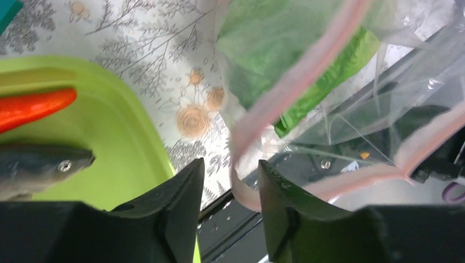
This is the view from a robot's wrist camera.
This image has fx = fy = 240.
- forward distance from the gripper tips along the gripper's axis to the lime-green tray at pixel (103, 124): 90 millimeters.
- left or right from the gripper to the grey fish: Left.
- tool tip to the grey fish along axis: 31 millimeters.
- the lime-green tray lateral side vs the fingertips: Left.
